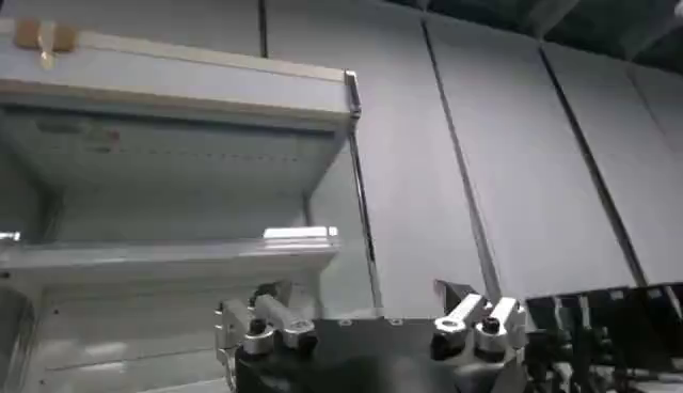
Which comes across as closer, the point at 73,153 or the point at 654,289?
the point at 73,153

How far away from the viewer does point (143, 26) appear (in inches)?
70.74

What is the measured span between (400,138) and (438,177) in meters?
0.323

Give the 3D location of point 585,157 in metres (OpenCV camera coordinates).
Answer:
(1.832, -0.329, 2.636)

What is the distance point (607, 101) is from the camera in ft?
9.854

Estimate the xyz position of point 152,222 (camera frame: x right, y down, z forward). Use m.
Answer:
(-0.709, 0.080, 1.305)

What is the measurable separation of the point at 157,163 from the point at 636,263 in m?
2.929

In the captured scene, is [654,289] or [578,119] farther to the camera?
[578,119]

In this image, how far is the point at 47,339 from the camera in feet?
3.457

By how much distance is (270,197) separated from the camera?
1487mm

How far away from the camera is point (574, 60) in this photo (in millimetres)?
3080

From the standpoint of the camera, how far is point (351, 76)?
1135 millimetres

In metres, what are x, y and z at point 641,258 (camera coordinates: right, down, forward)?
(2.046, 0.395, 2.387)

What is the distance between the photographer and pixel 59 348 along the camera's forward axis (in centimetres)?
105.5

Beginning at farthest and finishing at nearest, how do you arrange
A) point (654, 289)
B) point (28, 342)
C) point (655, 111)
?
point (655, 111) > point (654, 289) > point (28, 342)

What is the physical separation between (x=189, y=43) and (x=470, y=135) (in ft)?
5.767

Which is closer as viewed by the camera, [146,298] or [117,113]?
[117,113]

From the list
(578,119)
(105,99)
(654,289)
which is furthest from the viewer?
(578,119)

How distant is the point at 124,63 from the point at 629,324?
2110mm

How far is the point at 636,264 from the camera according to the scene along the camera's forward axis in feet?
7.765

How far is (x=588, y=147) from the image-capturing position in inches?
104.42

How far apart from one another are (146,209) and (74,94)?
0.534m

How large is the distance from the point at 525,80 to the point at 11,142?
3.053 m
